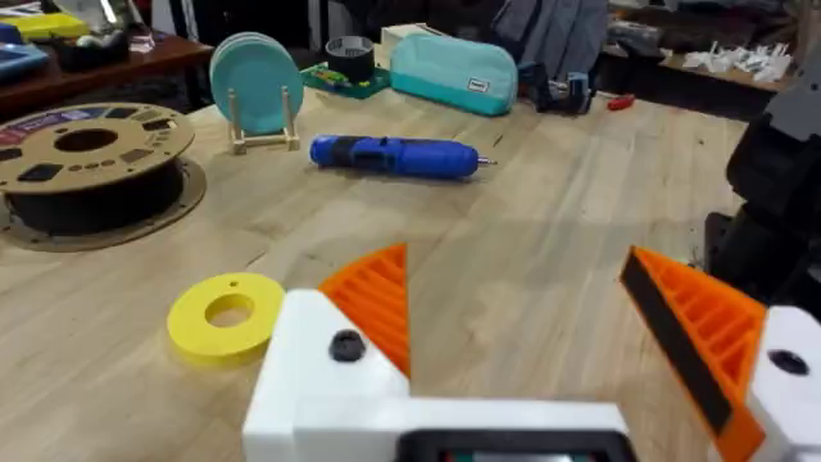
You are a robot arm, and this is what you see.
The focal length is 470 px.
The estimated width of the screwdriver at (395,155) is 44 millimeters.
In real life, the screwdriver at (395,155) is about 208 millimeters long.
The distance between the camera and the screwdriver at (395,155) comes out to 556 millimeters.
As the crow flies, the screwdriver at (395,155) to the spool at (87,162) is 309 millimeters.
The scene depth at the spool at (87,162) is 430 millimeters.
